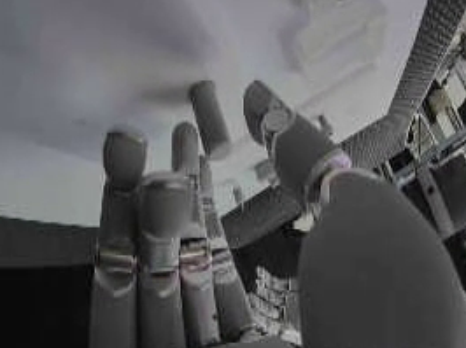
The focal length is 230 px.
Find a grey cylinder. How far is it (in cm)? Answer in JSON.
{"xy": [205, 105], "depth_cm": 12.4}
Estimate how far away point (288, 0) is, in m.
0.118
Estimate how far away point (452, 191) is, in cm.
103.4
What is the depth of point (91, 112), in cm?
11.8
